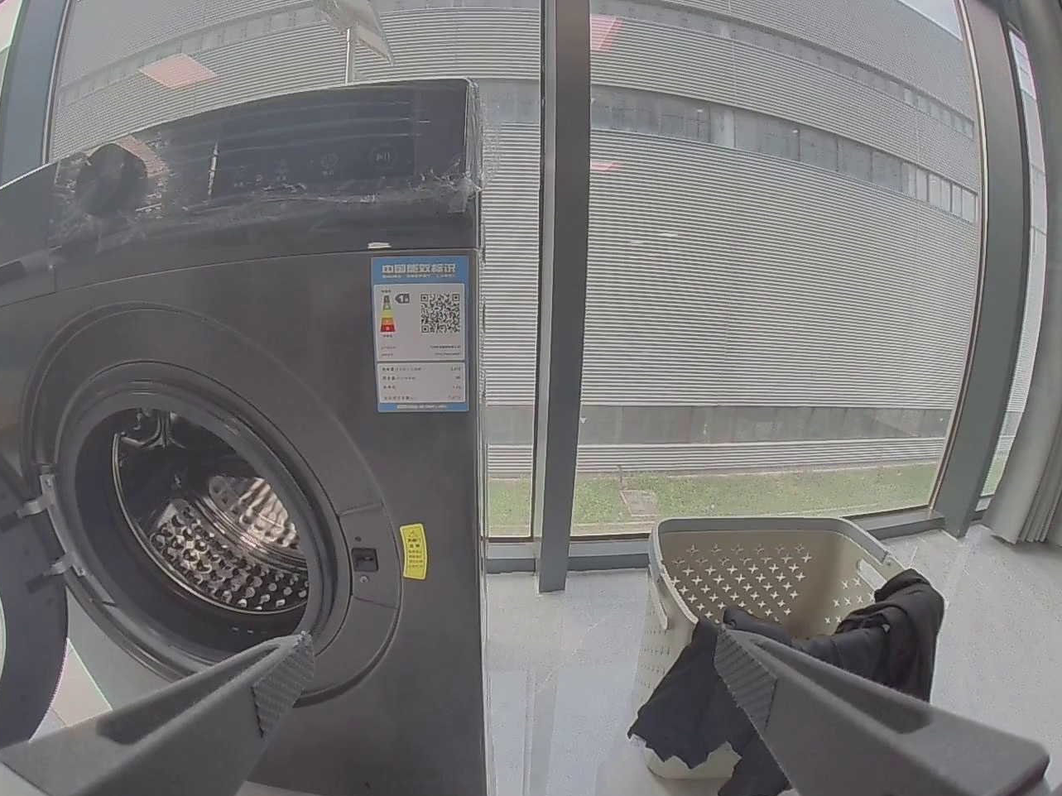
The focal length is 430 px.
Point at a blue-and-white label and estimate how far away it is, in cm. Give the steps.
Location: (422, 333)
Edges: (421, 254), (421, 412)
Apparent span = 412 - 254 = 158 px
Actual span ~ 10.9 cm
Depth = focal length * actual span / apparent span = 430 * 10.9 / 158 = 29.7 cm
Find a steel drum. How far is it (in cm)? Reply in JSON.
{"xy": [207, 534], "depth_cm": 45.3}
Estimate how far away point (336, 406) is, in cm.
30.1
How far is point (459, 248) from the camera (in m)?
0.272
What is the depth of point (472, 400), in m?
0.305
